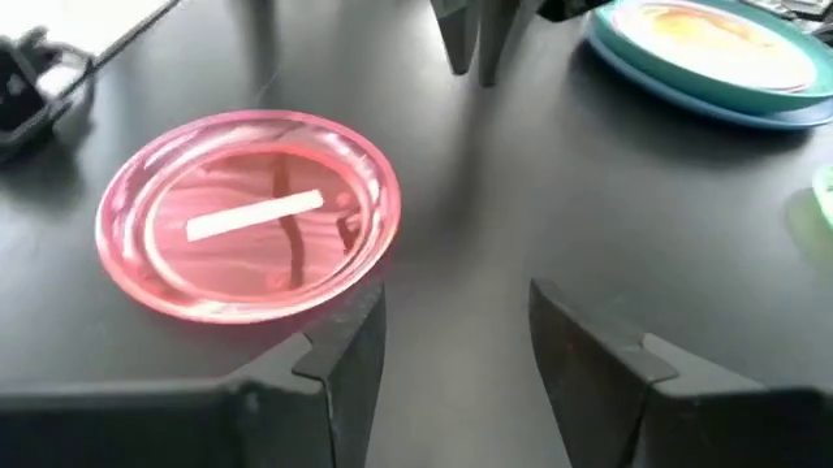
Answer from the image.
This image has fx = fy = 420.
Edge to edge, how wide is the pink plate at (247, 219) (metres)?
~0.162 metres.
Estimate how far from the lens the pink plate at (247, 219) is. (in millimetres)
~242 millimetres.
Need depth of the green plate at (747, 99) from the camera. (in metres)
~0.362 metres.
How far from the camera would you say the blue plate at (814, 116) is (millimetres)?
~380 millimetres.
